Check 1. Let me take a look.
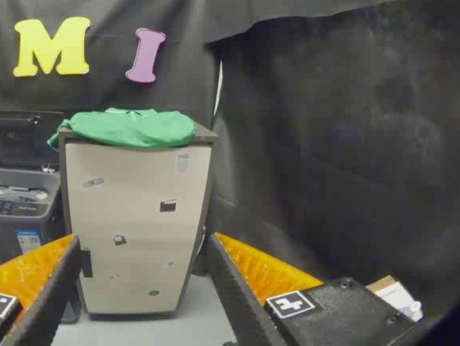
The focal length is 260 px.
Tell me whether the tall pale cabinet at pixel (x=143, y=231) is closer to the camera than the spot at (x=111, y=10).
Yes

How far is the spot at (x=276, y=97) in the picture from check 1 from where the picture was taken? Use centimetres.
84.8

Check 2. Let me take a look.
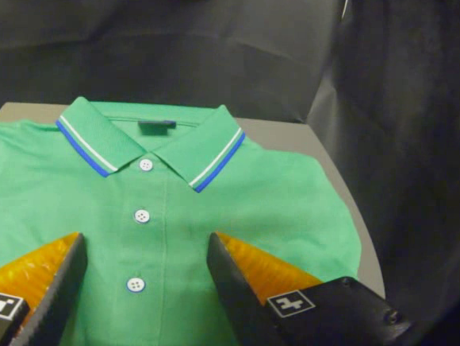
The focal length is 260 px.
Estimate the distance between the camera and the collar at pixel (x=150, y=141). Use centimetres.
22.9

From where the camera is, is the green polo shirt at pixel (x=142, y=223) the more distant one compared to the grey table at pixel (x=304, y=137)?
No

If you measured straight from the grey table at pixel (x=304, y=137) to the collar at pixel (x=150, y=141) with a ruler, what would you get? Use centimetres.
20.0

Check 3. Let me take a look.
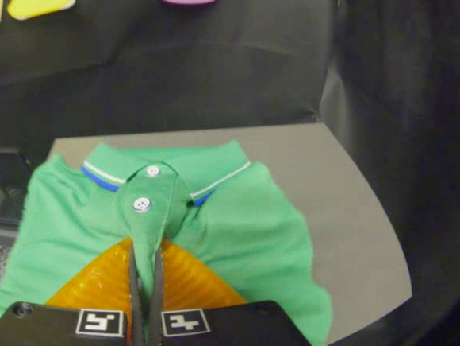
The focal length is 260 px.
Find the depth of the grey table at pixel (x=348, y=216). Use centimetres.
27.3

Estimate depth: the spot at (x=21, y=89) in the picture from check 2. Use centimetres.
48.2

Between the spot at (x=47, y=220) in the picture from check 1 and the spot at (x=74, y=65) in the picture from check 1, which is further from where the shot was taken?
spot at (x=74, y=65) in the picture from check 1

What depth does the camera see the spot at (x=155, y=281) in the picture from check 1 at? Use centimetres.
78.8

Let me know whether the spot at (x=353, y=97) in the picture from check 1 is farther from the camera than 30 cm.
Yes

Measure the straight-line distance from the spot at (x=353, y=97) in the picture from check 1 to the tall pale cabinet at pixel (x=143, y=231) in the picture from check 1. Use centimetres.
67.8

